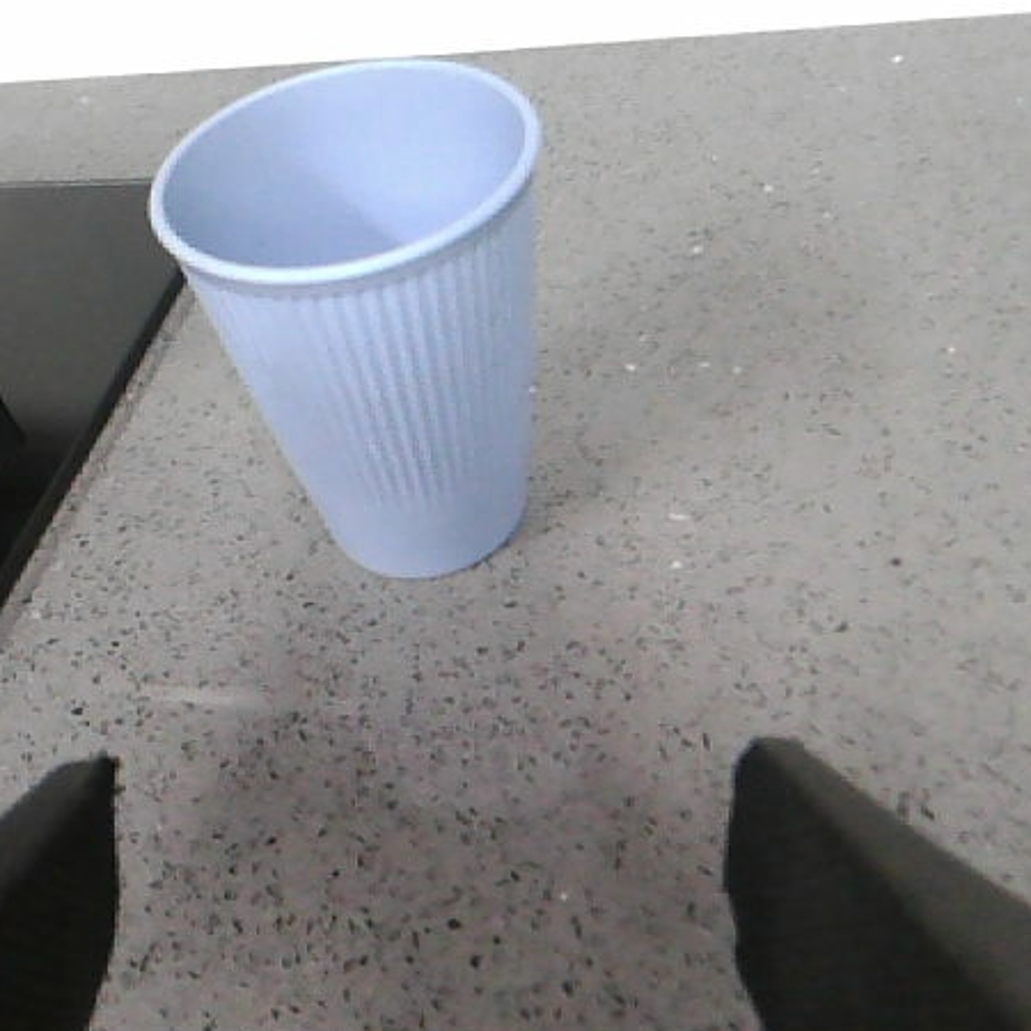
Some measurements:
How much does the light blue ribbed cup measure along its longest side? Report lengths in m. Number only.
0.113
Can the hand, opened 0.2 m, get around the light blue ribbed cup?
Yes.
